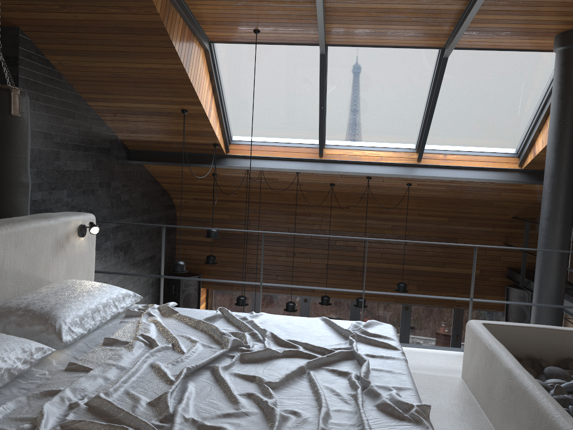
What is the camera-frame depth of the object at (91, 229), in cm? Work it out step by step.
Edges: (77, 232), (98, 227)
Physical span across the view ≈ 13.7 cm
Span in the image = √((98 - 77)² + (232 - 227)²) = 22 px
Focal length ≈ 500 px
Distance from the camera = focal length × physical span / span in the image = 500 × 13.7 / 22 = 311.4 cm
